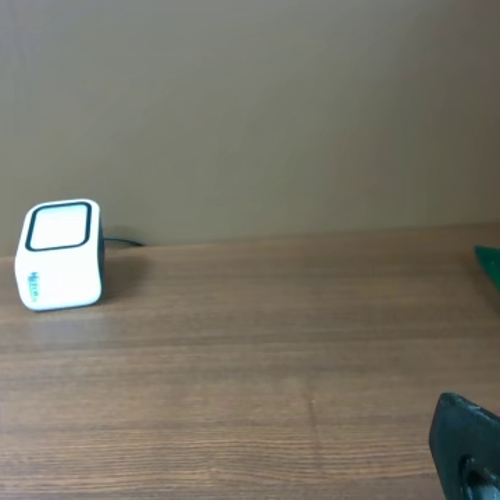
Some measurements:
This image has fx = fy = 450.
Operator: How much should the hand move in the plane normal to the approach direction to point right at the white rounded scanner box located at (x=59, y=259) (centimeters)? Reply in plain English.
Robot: The sideways and vertical offset from the gripper's axis to the white rounded scanner box located at (x=59, y=259) is 17.1 centimeters left and 14.2 centimeters down.
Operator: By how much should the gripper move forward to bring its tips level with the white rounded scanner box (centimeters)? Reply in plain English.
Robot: For the fingertips to be even with the white rounded scanner box, the arm must advance 36.7 centimeters.
